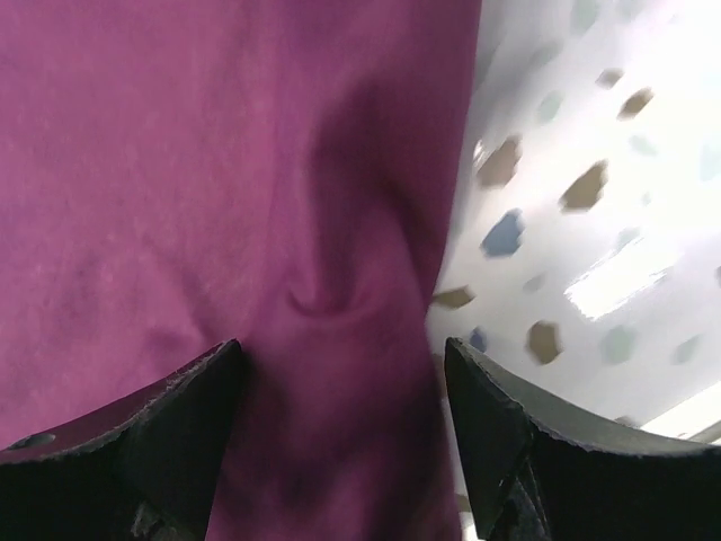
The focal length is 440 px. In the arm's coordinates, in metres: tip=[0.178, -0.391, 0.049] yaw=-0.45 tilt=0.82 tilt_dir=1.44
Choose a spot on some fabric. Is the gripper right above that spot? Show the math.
Fabric: pixel (223, 168)
Going straight down, the gripper lands at: (343, 346)
Offset right in the picture: about -0.040 m
Offset up in the picture: about 0.060 m
Picture right, in the arm's axes = (cos(yaw), sin(yaw)) = (cos(-0.45), sin(-0.45)) = (0.900, -0.435)
Picture up, in the arm's axes = (-sin(yaw), cos(yaw)) = (0.435, 0.900)
Move = offset right * picture right + offset up * picture up = -0.040 * (0.900, -0.435) + 0.060 * (0.435, 0.900) = (-0.010, 0.071) m
Target = tip + move = (0.178, -0.391) + (-0.010, 0.071) = (0.168, -0.320) m
Length of the move = sqrt((-0.010)^2 + 0.071^2) = 0.072 m
Lined up (within 0.02 m)? 0.072 >= 0.02, so no
